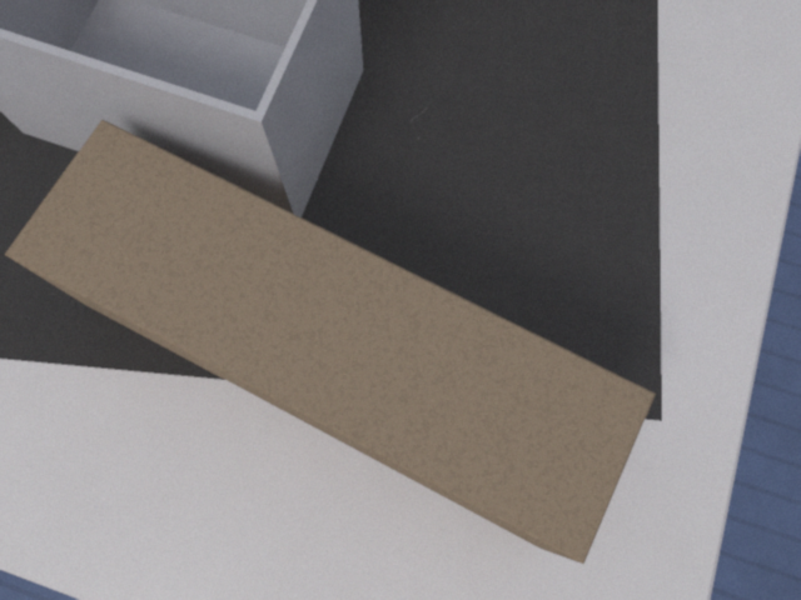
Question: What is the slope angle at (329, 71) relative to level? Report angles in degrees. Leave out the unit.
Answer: 90

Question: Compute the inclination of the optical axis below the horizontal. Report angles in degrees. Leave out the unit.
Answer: 74

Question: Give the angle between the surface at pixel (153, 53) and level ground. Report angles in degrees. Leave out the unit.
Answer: 0

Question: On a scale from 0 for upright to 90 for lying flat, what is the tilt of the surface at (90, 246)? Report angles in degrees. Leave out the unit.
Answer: 90

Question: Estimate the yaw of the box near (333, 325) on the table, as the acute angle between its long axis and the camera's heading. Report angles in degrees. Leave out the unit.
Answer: 64

